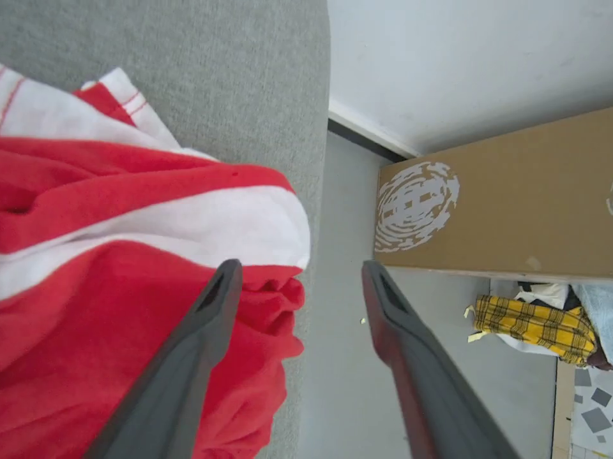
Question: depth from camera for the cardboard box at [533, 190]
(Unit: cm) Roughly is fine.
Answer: 51 cm

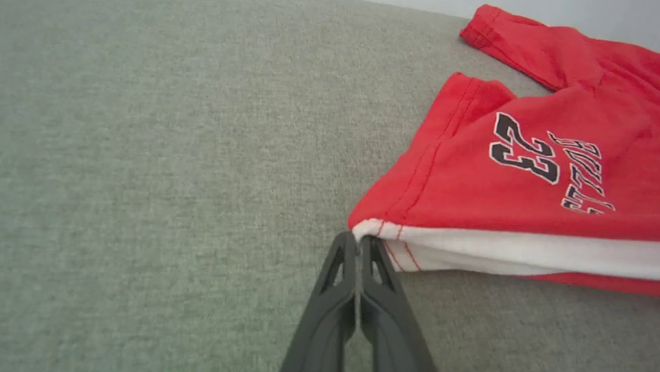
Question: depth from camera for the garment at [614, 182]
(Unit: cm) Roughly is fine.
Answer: 15 cm

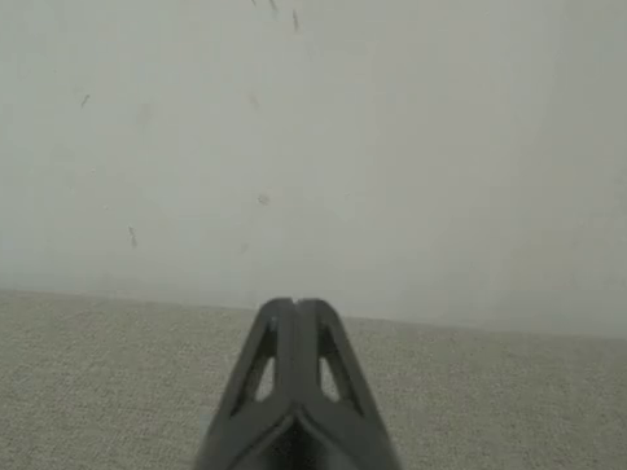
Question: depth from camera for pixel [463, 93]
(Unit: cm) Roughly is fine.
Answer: 48 cm

